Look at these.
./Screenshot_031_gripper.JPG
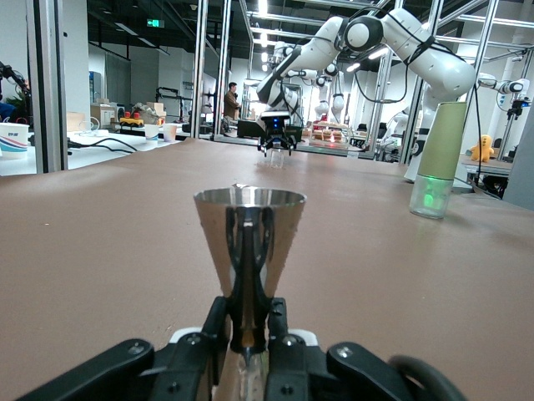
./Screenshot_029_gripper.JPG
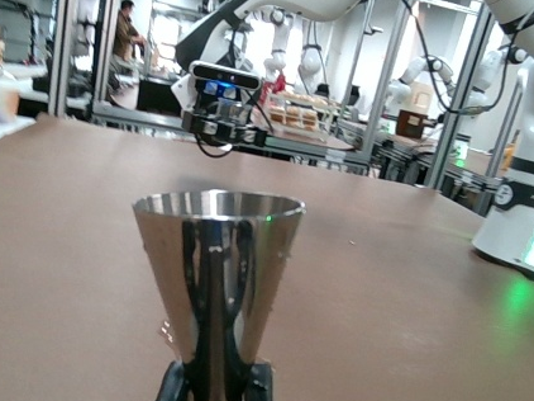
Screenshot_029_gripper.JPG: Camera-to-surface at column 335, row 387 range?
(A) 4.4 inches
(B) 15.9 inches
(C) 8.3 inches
B
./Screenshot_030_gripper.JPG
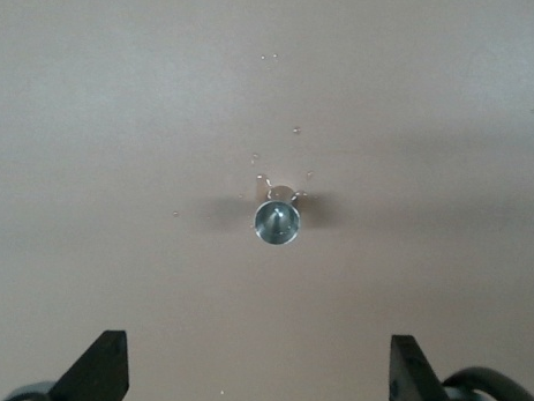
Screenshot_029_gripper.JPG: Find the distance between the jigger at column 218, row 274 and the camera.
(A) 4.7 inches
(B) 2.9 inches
A
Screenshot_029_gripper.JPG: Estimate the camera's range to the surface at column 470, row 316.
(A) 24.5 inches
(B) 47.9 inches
A
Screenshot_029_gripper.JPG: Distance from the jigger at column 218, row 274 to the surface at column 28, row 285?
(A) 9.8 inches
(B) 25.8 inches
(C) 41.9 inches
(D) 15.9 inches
D
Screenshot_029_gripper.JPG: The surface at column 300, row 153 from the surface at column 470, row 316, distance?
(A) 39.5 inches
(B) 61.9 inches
B
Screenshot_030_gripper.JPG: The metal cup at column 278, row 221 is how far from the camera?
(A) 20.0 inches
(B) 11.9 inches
A
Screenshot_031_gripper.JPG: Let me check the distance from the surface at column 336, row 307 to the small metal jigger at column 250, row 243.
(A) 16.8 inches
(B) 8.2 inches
B
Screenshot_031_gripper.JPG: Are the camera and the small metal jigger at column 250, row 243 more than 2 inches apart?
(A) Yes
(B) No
A
